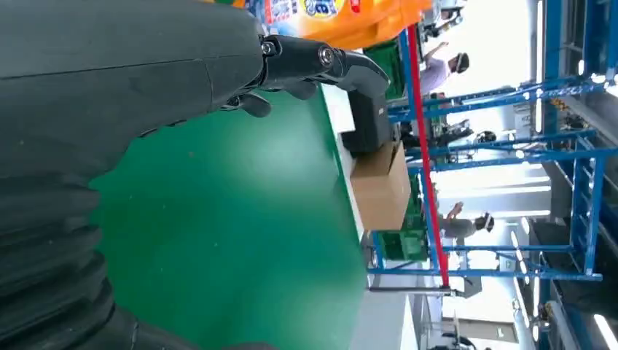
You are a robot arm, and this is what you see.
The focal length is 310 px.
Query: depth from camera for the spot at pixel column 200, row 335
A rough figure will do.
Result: 0.33 m.
